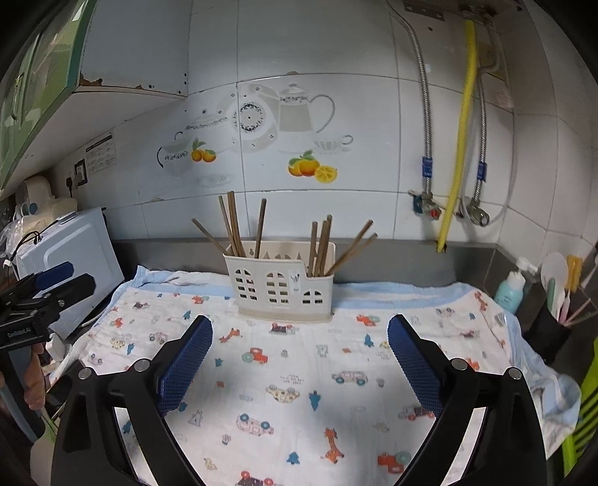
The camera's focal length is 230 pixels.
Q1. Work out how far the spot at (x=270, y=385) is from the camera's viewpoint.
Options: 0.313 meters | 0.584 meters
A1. 0.313 meters

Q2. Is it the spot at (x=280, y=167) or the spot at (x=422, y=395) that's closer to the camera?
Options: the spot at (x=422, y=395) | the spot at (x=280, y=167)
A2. the spot at (x=422, y=395)

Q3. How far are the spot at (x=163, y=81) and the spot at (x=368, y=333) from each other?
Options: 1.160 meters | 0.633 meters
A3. 0.633 meters

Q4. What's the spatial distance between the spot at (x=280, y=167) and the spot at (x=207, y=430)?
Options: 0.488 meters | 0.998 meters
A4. 0.488 meters

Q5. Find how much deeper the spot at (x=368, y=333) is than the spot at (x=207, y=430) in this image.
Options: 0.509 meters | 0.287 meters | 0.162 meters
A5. 0.162 meters

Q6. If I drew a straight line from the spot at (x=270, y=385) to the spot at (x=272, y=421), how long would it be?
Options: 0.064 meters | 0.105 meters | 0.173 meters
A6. 0.064 meters

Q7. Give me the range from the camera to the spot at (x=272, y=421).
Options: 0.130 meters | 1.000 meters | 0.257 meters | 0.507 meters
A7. 0.257 meters

